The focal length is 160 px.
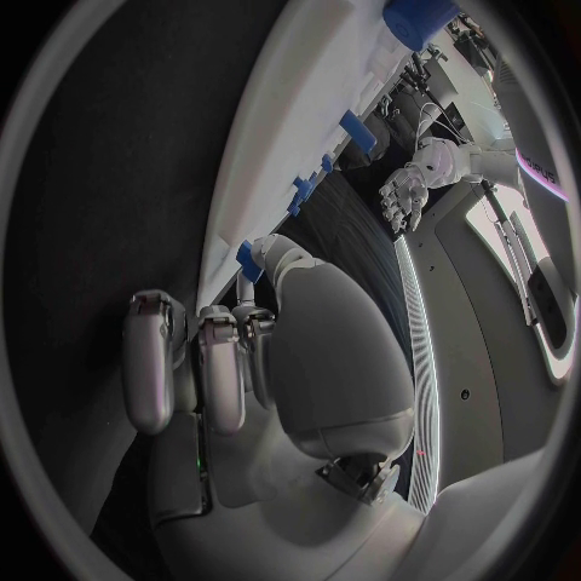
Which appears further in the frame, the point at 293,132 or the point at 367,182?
the point at 367,182

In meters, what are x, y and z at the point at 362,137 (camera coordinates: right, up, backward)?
(0.070, 0.112, -0.115)

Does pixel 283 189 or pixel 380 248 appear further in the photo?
pixel 380 248

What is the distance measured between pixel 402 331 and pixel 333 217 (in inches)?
47.54

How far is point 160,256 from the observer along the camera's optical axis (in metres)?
0.07

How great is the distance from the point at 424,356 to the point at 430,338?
0.611 ft

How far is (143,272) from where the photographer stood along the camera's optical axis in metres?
0.06

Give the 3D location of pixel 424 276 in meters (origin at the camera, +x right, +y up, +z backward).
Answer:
(1.931, 0.157, -1.794)

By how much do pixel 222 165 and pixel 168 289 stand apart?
0.229 ft

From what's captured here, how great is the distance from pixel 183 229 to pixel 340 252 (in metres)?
1.30

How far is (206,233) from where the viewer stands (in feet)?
0.32

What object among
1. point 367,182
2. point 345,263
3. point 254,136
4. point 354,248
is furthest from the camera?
point 367,182

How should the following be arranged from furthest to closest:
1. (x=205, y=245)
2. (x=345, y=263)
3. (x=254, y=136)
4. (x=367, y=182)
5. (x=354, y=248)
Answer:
(x=367, y=182)
(x=354, y=248)
(x=345, y=263)
(x=205, y=245)
(x=254, y=136)

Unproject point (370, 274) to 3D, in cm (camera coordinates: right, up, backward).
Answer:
(82.4, 12.8, -145.6)

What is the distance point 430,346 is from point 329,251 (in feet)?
4.52

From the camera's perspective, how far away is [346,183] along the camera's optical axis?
7.849 feet

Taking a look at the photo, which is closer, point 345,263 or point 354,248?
point 345,263

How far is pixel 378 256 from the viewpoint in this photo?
180.7 cm

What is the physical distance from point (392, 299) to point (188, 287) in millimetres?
1951

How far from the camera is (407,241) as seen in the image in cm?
249.2

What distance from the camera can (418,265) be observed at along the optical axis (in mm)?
1983

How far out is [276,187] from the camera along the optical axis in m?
0.10

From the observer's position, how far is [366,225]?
2001 mm
